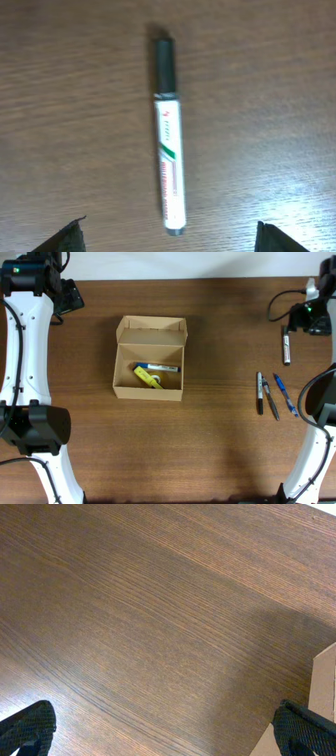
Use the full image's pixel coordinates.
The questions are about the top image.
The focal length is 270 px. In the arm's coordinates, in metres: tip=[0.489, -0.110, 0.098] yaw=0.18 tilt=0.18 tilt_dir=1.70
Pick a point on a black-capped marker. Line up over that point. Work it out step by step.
Black-capped marker: pixel (168, 139)
Going straight down, the gripper lands at: (172, 156)
Error right in the image ≈ -0.002 m
Error up in the image ≈ 0.013 m
Image right, in the arm's axes = (cos(yaw), sin(yaw)) = (cos(0.18), sin(0.18)) = (0.984, 0.179)
Image up, in the arm's axes = (-sin(yaw), cos(yaw)) = (-0.179, 0.984)
Move = error right × image right + error up × image up = -0.002 × (0.984, 0.179) + 0.013 × (-0.179, 0.984) = (-0.004, 0.012) m
New position = tip + move = (0.489, -0.110) + (-0.004, 0.012) = (0.485, -0.098) m
Length of the move = √((-0.004)² + 0.012²) = 0.013 m
Lined up before the move (within 0.02 m)? 0.013 < 0.02, so yes
